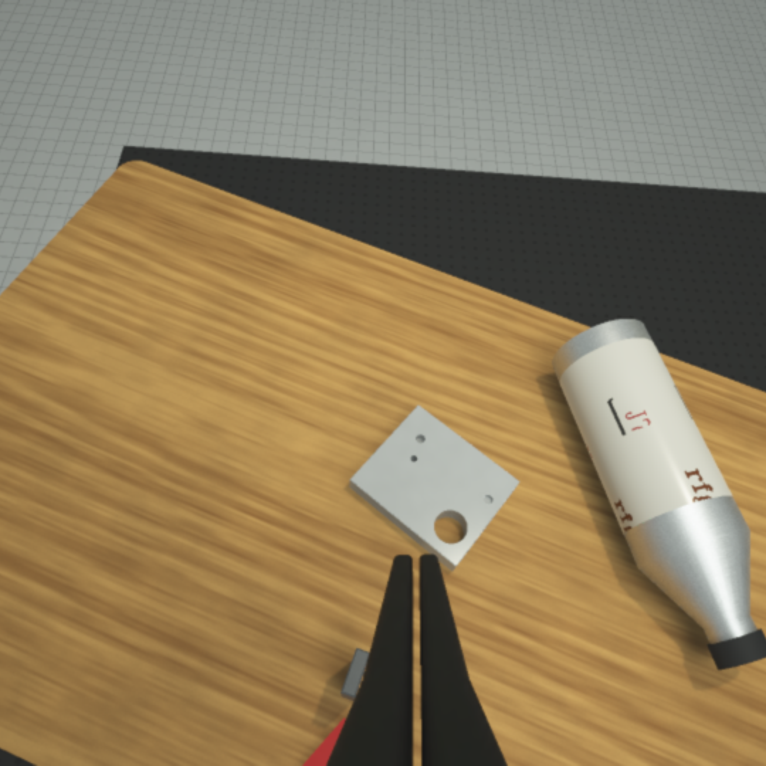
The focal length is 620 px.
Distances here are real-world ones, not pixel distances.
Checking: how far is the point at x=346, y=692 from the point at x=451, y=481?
Roughly 5 in
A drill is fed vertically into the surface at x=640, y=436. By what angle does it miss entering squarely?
Roughly 31°
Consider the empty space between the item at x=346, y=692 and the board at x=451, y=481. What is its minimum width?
Roughly 3 in
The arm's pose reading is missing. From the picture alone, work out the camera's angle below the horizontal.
Roughly 61°
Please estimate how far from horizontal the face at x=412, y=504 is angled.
Roughly 0°
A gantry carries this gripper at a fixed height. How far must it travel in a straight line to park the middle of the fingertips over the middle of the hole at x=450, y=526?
Roughly 4 in
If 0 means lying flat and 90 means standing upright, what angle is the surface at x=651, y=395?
Roughly 1°
